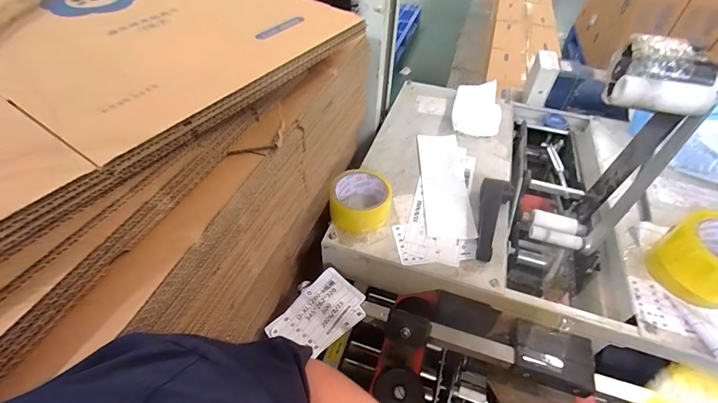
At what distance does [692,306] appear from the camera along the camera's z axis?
46.1 centimetres

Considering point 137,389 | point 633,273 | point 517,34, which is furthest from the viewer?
point 517,34

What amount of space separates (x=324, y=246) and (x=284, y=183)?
0.139 meters

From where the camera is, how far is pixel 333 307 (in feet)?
1.661

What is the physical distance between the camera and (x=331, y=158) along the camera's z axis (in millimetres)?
596

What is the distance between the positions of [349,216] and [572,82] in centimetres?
65.3

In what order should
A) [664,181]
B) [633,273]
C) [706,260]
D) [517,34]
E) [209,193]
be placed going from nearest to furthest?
1. [209,193]
2. [706,260]
3. [633,273]
4. [664,181]
5. [517,34]

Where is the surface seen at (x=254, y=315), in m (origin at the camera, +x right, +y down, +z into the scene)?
(-0.149, 0.162, 0.496)

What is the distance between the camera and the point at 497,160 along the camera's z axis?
669 mm

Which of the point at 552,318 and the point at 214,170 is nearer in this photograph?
the point at 214,170

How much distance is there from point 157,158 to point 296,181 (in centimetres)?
21.1

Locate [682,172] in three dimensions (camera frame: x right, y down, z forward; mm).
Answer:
(619, -55, 666)

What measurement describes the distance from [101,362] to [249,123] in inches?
9.36

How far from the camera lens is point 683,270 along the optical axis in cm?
44.3

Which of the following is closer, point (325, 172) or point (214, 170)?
point (214, 170)

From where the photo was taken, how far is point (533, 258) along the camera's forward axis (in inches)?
23.79

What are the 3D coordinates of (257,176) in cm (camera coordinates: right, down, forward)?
(-10.1, -2.5, 34.6)

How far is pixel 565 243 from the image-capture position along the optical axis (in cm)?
53.6

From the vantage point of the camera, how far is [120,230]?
246 millimetres

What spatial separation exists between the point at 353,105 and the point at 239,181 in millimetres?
339

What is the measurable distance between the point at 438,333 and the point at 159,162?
0.401 metres

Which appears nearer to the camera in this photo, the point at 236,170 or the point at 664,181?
the point at 236,170

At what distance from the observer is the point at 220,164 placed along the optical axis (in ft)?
1.082
